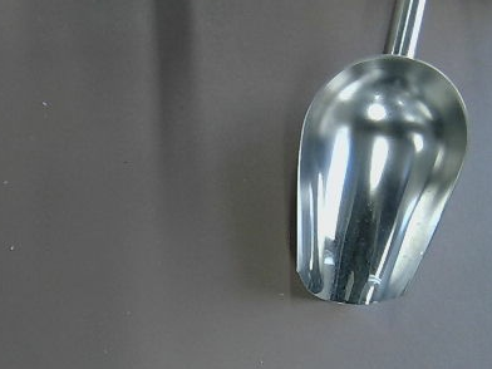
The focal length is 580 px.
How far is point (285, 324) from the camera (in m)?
0.37
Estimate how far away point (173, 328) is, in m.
0.37
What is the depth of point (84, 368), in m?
0.37
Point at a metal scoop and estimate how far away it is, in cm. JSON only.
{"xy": [385, 127], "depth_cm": 35.1}
